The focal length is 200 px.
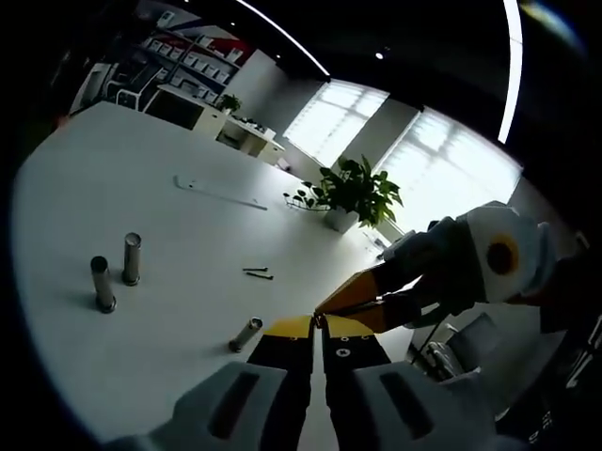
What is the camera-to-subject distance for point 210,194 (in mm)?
447

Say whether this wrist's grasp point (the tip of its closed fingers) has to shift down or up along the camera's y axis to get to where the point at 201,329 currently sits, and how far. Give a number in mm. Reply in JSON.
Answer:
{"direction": "down", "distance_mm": 59}

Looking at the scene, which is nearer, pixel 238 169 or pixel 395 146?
pixel 238 169

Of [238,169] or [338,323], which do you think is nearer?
[338,323]

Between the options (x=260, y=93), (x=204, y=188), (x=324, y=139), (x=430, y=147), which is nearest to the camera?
(x=204, y=188)

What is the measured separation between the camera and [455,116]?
2.004 metres

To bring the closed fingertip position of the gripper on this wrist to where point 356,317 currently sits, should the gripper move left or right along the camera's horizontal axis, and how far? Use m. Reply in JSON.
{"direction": "right", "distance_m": 0.025}

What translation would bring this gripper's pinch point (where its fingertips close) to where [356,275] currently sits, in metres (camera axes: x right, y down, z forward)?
(0.025, -0.027, 0.016)

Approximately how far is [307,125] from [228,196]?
4023 millimetres

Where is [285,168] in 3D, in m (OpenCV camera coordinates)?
(-0.581, -1.214, 3.838)

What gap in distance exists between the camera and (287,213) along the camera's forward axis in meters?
0.693

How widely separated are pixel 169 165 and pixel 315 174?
3167 millimetres

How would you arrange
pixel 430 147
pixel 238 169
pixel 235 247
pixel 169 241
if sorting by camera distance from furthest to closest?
pixel 430 147 > pixel 238 169 > pixel 235 247 > pixel 169 241

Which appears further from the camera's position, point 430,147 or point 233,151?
point 430,147

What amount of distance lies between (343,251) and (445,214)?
6.627 ft

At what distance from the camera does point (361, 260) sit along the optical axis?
31.85 inches

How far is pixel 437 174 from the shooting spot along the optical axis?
219.4cm

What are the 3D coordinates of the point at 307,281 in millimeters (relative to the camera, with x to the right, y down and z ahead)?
(-16, 114, 425)

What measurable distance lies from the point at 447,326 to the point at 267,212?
187.1cm

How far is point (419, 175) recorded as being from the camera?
234.9cm

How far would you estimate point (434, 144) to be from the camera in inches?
88.97

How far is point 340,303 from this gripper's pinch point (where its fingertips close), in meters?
0.019

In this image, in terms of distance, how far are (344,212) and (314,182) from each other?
8.703ft

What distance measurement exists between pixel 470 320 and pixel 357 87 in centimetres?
443.0

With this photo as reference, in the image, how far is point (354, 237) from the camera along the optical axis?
1.071m

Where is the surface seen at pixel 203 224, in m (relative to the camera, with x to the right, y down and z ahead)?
(-0.214, -0.010, 0.343)

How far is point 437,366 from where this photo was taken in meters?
1.075
